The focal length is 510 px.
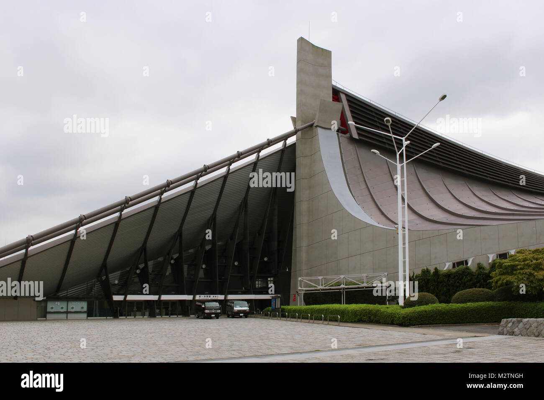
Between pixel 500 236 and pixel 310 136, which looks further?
pixel 310 136

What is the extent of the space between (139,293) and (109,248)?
19.9ft

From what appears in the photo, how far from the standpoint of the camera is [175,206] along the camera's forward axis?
41094 mm

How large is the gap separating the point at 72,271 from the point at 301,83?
26.6m

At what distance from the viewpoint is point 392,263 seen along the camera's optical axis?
34594 millimetres

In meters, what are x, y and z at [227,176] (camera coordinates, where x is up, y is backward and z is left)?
(1.96, -42.84, 3.76)

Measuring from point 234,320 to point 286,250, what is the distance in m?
15.0

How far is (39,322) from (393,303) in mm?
24215

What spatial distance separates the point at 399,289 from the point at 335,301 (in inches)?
410

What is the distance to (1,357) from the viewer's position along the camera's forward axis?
1250 centimetres

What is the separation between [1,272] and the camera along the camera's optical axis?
34594mm

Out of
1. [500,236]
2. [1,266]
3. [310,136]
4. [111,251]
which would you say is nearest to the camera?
[500,236]

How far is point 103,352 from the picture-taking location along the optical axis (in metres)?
13.4

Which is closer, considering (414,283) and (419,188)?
(414,283)

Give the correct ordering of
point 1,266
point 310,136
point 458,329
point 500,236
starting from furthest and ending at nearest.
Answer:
point 310,136 → point 1,266 → point 500,236 → point 458,329

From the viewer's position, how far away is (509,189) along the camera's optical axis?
197 ft

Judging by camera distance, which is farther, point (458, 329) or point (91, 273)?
point (91, 273)

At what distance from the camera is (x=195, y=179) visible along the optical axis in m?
40.3

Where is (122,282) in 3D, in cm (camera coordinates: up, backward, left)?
(-698, -4291, 1261)

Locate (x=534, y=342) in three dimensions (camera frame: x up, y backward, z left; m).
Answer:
(-4.43, -15.84, -8.19)

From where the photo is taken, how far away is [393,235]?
34656mm

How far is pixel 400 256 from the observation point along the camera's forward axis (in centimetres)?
2652
